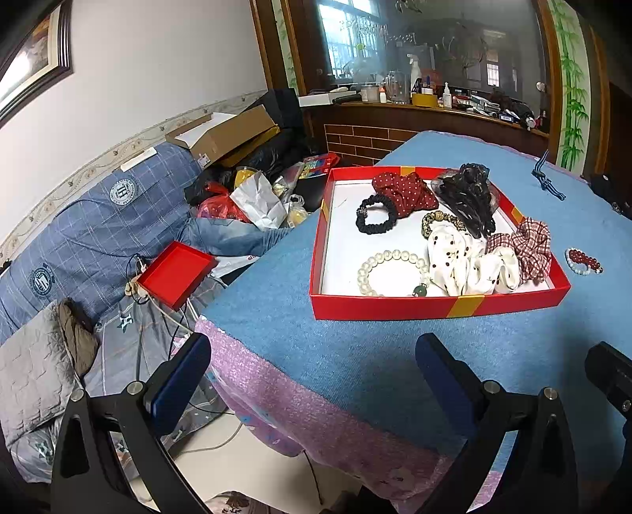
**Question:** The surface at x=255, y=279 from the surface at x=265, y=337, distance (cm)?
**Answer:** 7.6 centimetres.

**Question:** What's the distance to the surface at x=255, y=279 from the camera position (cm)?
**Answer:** 24.8 centimetres.

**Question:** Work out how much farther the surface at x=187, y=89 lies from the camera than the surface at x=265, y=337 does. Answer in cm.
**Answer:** 81.0 centimetres.

